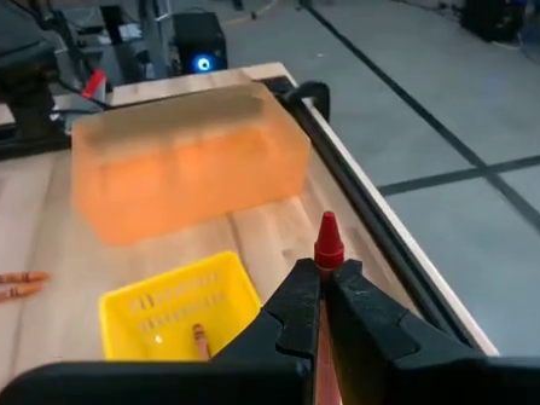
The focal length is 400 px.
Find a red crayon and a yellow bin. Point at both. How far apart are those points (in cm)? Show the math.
Red crayon: at (327, 247), depth ≈ 10.0 cm
Yellow bin: at (202, 294), depth ≈ 34.1 cm
Gap in the image plane ≈ 10.5 cm
Depth gap = 34.1 - 10.0 = 24.1 cm
Straight-line distance = √(gap in the image plane² + depth gap²) = √(10.5² + 24.1²) = 26.3 cm
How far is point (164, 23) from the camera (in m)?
1.649
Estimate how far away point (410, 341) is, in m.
0.064
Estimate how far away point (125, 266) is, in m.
0.403
